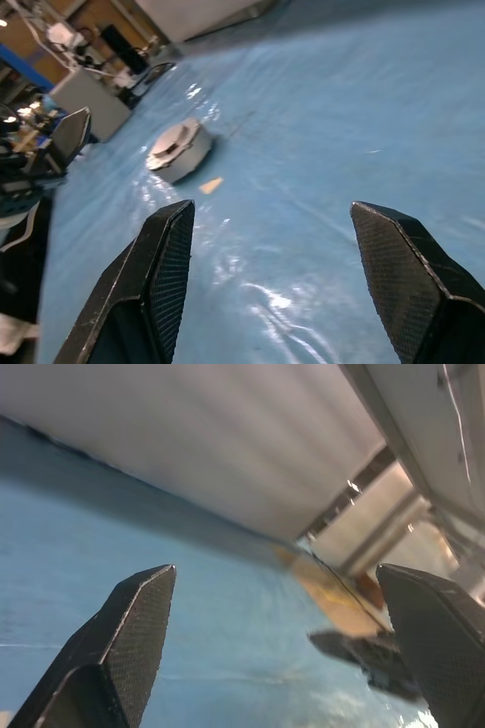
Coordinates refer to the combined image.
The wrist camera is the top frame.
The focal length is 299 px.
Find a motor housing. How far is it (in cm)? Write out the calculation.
Pixel: (179, 151)
Edges: (158, 175), (201, 125)
Size in pixels = √((201 - 158)² + (175 - 125)²) = 66 px
True size ≈ 7.8 cm
Depth = focal length × true size / size in pixels = 299 × 7.8 / 66 = 35.3 cm
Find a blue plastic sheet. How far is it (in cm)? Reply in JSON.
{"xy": [318, 145], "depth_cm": 25.5}
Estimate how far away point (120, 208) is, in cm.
44.3
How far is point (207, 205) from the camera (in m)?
0.305
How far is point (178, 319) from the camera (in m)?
0.080
